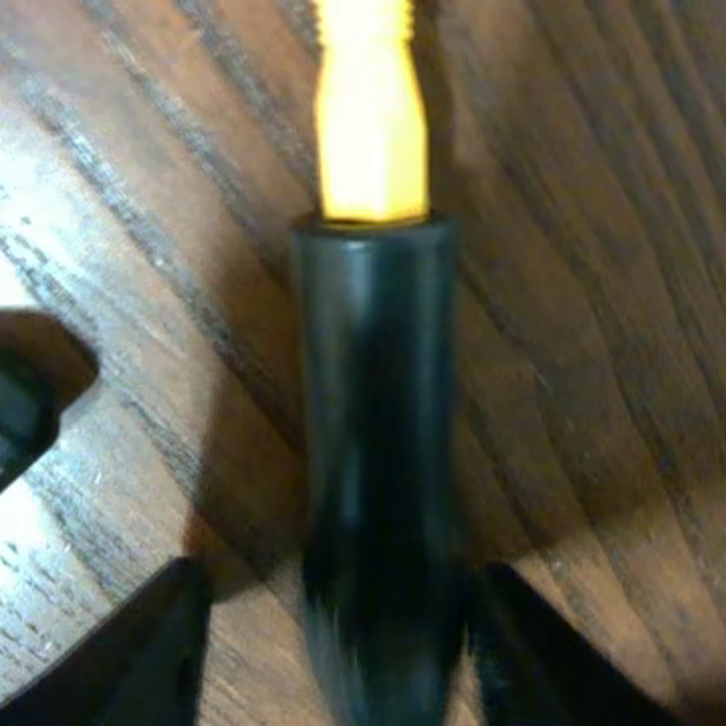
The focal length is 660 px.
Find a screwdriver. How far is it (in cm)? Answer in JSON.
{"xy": [376, 245], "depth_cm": 6.7}
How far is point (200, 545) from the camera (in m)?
0.097
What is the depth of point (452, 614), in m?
0.089
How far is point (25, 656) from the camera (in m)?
0.101
